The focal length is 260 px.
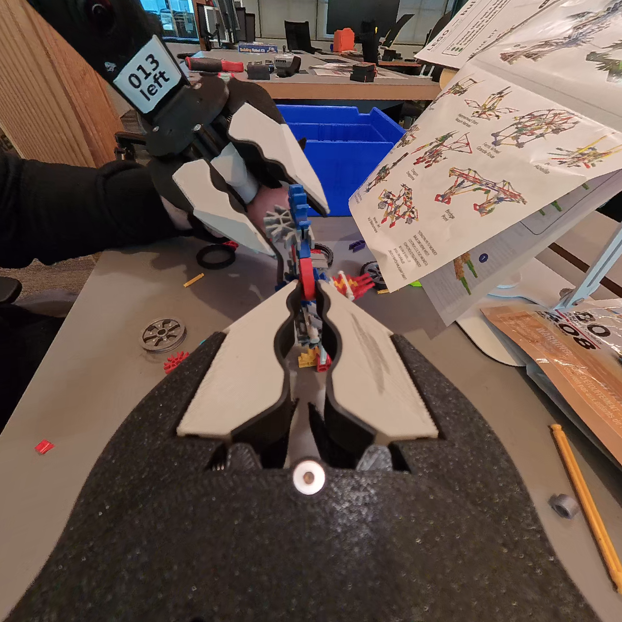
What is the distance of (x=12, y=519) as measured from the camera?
0.486 ft

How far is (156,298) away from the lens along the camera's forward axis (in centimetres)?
27.0

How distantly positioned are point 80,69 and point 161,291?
633 millimetres

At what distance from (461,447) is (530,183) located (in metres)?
0.156

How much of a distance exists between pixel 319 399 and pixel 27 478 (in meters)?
0.190

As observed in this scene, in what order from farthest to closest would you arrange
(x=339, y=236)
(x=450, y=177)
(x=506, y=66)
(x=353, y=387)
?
(x=339, y=236) > (x=506, y=66) > (x=450, y=177) > (x=353, y=387)

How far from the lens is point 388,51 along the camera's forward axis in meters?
3.368

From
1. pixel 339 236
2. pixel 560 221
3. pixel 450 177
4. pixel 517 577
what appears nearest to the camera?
pixel 517 577

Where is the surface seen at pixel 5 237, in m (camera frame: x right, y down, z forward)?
(-0.309, -0.074, 0.265)

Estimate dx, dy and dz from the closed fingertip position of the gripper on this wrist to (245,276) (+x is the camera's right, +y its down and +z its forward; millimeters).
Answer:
(-76, -25, 148)

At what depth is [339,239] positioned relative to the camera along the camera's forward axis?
36.0 cm

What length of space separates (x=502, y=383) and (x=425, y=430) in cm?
20.5

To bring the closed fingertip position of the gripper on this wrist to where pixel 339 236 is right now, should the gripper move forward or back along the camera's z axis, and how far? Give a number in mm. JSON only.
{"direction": "forward", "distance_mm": 211}

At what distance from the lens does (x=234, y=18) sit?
285.0 centimetres

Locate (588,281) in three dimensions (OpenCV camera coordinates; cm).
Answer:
(24.5, -2.6, 23.1)

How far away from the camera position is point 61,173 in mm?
275

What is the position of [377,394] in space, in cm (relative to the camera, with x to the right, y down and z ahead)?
(1.9, 2.3, 7.3)

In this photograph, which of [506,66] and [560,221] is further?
[506,66]

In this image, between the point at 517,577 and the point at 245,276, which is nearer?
the point at 517,577

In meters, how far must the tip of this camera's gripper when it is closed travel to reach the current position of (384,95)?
0.809

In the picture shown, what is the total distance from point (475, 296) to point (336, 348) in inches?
6.18

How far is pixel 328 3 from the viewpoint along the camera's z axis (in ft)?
14.599

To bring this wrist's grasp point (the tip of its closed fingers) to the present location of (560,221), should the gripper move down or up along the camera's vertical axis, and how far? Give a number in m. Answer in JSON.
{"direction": "up", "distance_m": 0.039}

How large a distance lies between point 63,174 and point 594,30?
1.553 feet

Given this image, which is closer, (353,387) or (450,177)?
(353,387)

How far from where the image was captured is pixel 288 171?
5.73 inches

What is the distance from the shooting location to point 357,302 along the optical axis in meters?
0.277
